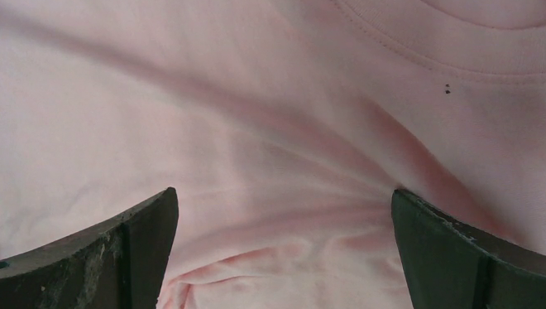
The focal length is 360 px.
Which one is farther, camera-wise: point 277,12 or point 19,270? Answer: point 277,12
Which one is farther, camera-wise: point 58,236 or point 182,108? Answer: point 58,236
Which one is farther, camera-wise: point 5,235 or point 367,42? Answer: point 5,235
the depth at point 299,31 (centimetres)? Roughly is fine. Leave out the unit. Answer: 15
